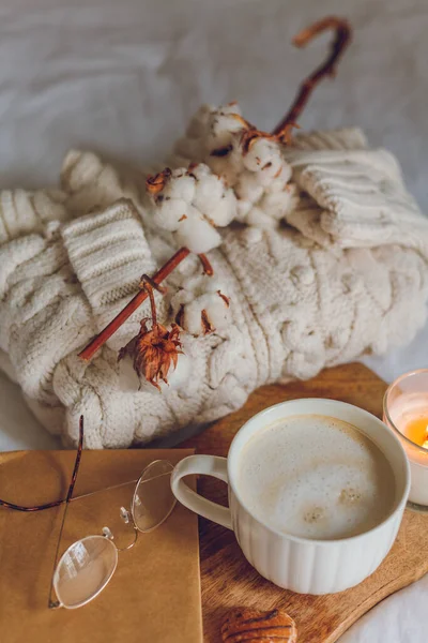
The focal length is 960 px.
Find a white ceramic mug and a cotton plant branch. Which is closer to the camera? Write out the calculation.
White ceramic mug: at (293, 549), depth ≈ 51.3 cm
Cotton plant branch: at (182, 252), depth ≈ 62.2 cm
Depths: 51.3 < 62.2
Answer: white ceramic mug
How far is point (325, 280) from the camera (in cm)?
66.3
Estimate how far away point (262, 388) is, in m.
0.69
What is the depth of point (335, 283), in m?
0.67
